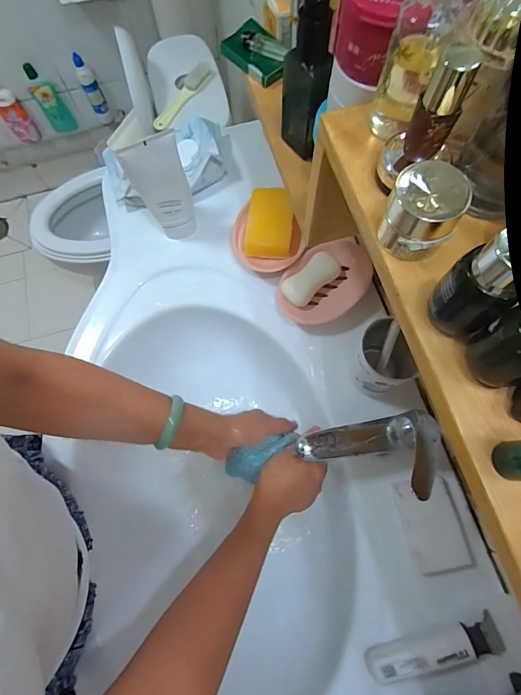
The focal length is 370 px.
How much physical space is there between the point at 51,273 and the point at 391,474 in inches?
65.47

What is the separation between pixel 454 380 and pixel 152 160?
17.82 inches

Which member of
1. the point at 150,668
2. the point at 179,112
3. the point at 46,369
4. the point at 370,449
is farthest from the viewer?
the point at 179,112

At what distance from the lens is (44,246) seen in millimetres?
1156

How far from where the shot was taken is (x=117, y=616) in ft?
1.486

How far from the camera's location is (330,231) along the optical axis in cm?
38.9

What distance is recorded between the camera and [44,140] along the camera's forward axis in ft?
4.751

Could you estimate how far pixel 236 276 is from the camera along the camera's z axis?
23.29 inches

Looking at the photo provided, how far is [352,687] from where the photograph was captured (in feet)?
1.394

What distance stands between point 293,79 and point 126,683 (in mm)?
555

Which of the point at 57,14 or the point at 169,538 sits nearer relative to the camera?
the point at 169,538

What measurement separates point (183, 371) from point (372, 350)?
0.989 feet

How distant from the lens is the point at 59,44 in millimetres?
1177

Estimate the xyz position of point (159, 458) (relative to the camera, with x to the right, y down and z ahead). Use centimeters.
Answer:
(-15.1, 16.7, 55.1)

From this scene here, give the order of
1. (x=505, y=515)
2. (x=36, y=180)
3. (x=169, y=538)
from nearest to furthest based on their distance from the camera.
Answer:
(x=505, y=515)
(x=169, y=538)
(x=36, y=180)

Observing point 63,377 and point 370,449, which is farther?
point 370,449

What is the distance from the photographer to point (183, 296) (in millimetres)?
591

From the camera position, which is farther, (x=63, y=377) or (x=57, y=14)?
(x=57, y=14)

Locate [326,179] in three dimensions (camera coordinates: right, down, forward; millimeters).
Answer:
(54, -139, 304)

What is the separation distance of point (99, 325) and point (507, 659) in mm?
670

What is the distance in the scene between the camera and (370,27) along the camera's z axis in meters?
0.237

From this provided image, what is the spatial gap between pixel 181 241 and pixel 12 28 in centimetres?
112.0

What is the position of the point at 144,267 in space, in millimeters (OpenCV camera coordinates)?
(-192, -132, 607)
